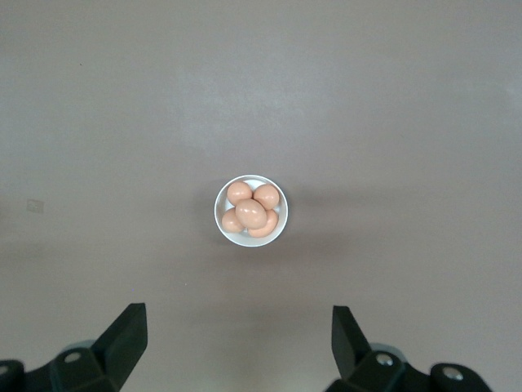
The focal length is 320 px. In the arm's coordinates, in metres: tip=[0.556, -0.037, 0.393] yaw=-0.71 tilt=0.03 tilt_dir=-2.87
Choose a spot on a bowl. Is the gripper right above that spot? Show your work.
Bowl: at (241, 238)
Spot straight below the gripper: (257, 205)
Gap right in the image ~ -0.028 m
Gap up in the image ~ -0.060 m
Image right, in the arm's axes = (cos(yaw), sin(yaw)) = (cos(-0.71), sin(-0.71)) = (0.758, -0.652)
Image up, in the arm's axes = (-sin(yaw), cos(yaw)) = (0.652, 0.758)
Move = gap right * image right + gap up * image up = -0.028 * (0.758, -0.652) + (-0.060) * (0.652, 0.758) = (-0.060, -0.027) m
Target = tip + move = (0.556, -0.037) + (-0.060, -0.027) = (0.496, -0.064) m
Length of the move = sqrt((-0.060)**2 + (-0.027)**2) = 0.066 m
Lined up (within 0.02 m)? 0.066 >= 0.02, so no
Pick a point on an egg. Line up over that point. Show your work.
Egg: at (250, 214)
Spot straight below the gripper: (257, 205)
Gap right in the image ~ -0.011 m
Gap up in the image ~ -0.012 m
Image right, in the arm's axes = (cos(yaw), sin(yaw)) = (cos(-0.71), sin(-0.71)) = (0.758, -0.652)
Image up, in the arm's axes = (-sin(yaw), cos(yaw)) = (0.652, 0.758)
Move = gap right * image right + gap up * image up = -0.011 * (0.758, -0.652) + (-0.012) * (0.652, 0.758) = (-0.016, -0.002) m
Target = tip + move = (0.556, -0.037) + (-0.016, -0.002) = (0.540, -0.039) m
Length of the move = sqrt((-0.016)**2 + (-0.002)**2) = 0.016 m
Lined up already (within 0.02 m)? 0.016 < 0.02, so yes
